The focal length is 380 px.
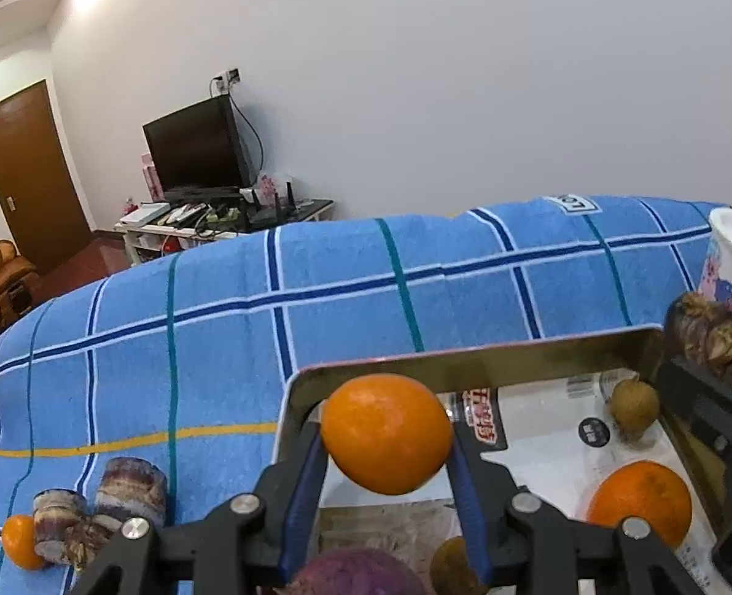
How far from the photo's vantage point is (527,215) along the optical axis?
0.816ft

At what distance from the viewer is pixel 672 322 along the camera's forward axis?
102mm

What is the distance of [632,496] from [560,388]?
8.6 centimetres

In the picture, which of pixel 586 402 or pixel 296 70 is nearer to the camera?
pixel 586 402

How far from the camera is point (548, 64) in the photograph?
0.828 meters

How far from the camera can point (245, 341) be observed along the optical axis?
8.78 inches

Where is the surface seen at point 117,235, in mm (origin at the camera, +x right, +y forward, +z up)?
(-2449, 3095, 675)

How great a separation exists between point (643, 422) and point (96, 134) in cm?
362.3

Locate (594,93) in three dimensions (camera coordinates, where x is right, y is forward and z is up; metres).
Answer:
(0.623, 0.801, 0.598)

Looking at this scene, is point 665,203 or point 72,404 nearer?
point 72,404

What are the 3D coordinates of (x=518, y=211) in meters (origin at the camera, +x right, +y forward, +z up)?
(0.110, 0.253, 0.065)

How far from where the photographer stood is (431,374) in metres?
0.175

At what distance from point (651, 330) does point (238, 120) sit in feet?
5.744

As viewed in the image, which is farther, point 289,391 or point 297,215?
point 297,215

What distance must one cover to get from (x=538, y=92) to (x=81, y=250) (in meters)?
4.388

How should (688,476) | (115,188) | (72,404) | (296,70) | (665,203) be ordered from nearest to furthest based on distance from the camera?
(688,476) < (72,404) < (665,203) < (296,70) < (115,188)

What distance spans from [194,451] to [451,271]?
18.9 cm

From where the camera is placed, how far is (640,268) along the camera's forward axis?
0.227m

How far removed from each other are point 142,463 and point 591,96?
1189 millimetres

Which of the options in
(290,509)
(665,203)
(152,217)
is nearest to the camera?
(290,509)

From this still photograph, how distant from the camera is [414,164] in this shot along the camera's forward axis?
1253mm

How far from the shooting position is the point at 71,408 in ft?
0.681

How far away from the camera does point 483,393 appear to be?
0.606 ft
